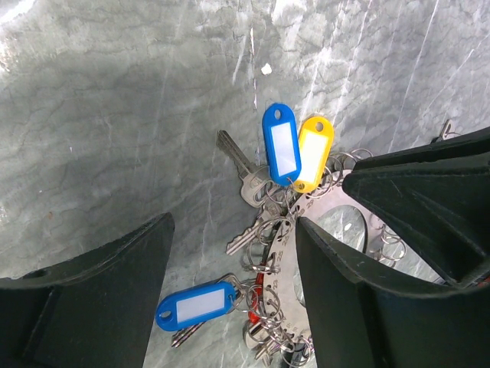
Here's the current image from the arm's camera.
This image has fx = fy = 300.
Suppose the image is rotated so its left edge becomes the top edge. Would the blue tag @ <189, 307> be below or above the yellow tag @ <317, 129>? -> Above.
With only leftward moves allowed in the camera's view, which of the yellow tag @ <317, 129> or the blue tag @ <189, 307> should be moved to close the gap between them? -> The yellow tag.
